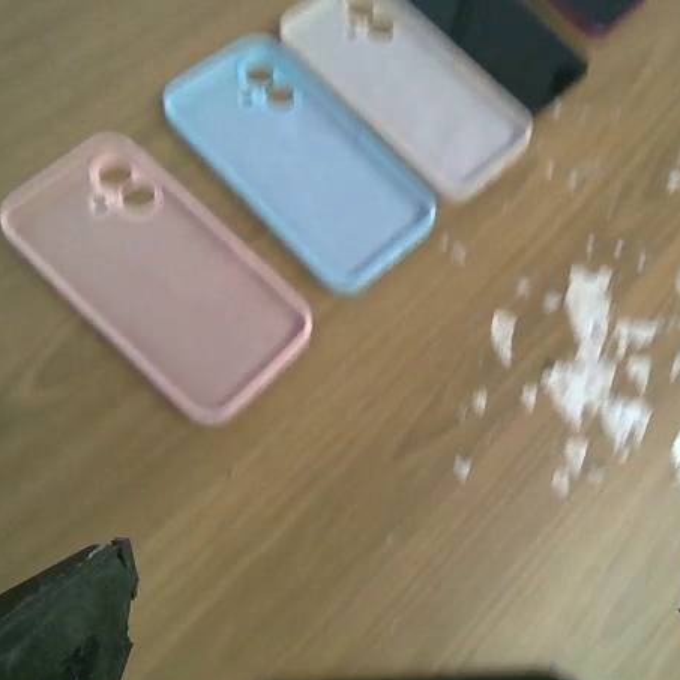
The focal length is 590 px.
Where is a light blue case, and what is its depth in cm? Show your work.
Location: (330, 188)
Opposite edges: (203, 62), (398, 257)
Apparent span = √((398 - 203)² + (257 - 62)²) = 276 px
Actual span ≈ 15.7 cm
Distance from the camera = focal length · actual span / apparent span = 590 · 15.7 / 276 = 33.6 cm
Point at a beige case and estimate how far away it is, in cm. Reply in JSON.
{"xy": [403, 75], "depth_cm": 34.9}
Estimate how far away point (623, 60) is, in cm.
38.8
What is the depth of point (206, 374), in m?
0.282
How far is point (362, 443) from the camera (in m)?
0.290
